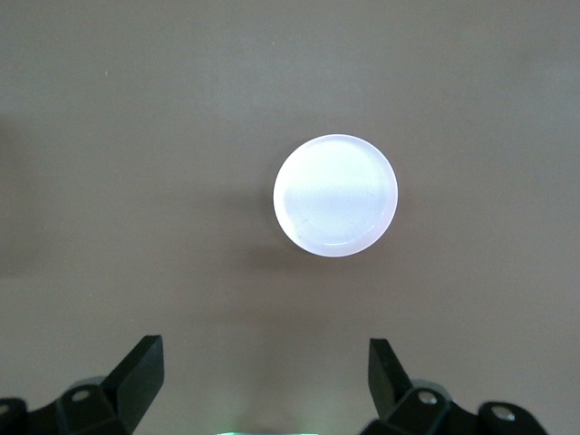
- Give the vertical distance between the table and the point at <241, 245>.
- about 0.0 cm
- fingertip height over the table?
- about 38.6 cm
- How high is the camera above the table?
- about 53.1 cm
